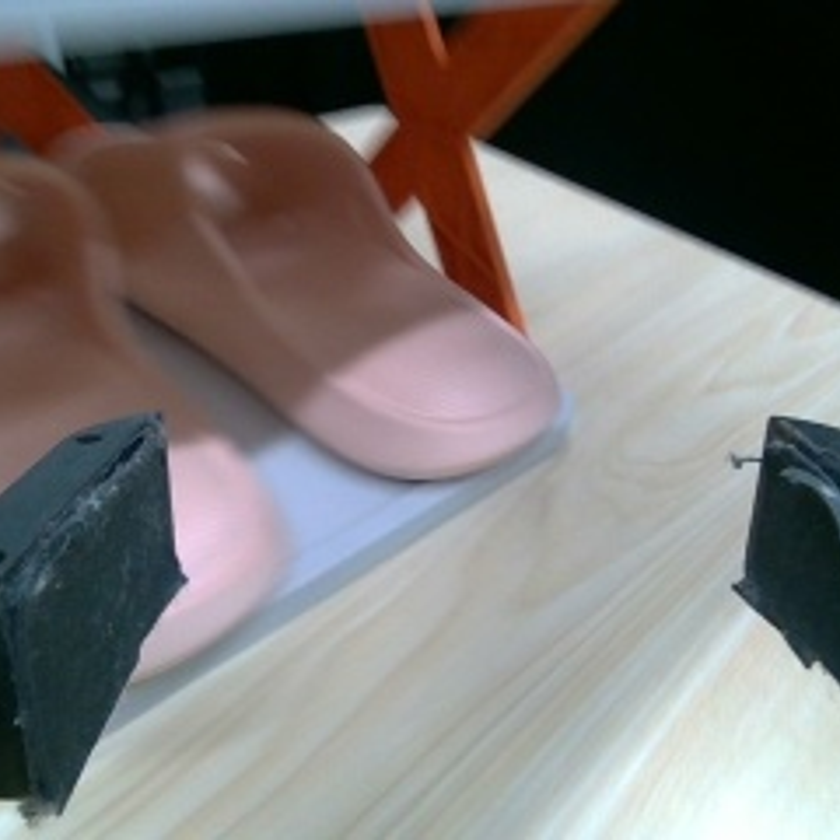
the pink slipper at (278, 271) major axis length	0.178 metres
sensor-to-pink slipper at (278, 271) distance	0.299 metres
